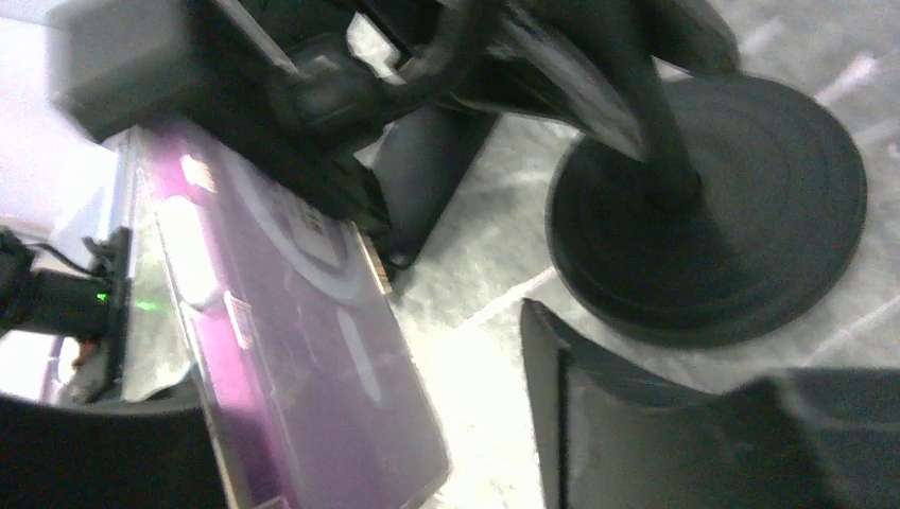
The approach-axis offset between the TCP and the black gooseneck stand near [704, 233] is 2.0 centimeters.
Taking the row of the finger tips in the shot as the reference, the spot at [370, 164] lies above it.
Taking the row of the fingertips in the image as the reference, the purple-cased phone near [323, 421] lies below it.
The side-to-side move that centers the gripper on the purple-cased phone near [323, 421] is 1.9 centimeters to the left.
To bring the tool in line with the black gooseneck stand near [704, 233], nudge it right.
